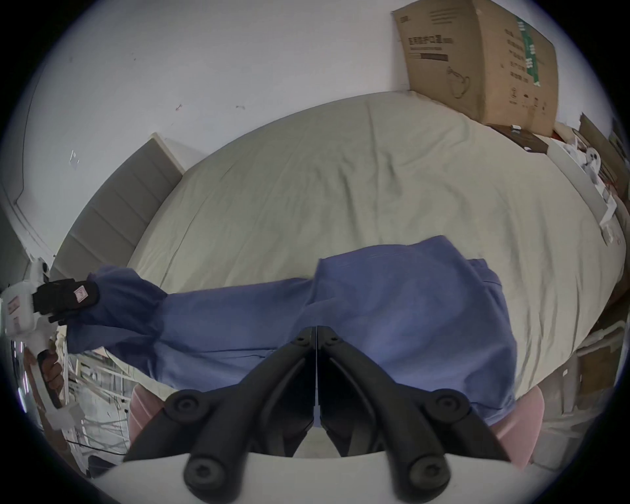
Check if pixel (392, 355) is closer to camera than pixel (414, 112).
Answer: yes
From pixel (294, 364), how far is pixel (392, 355)? (in inches) Round it.
Answer: ~4 inches
please estimate depth for pixel (382, 105)
(in inches) Round it.
Answer: ~21 inches
need distance pixel (439, 126) to pixel (382, 105)
(in inches) Round it.
Answer: ~12 inches
Find the depth of pixel (294, 364). (in inches) Round it.
Answer: ~3 inches
Tell me which of pixel (269, 91) and pixel (201, 141) is more distant from the lens.
Answer: pixel (201, 141)
How far does pixel (439, 126) lie from the point of view of this shot? (in inches) Round it.
Answer: ~14 inches
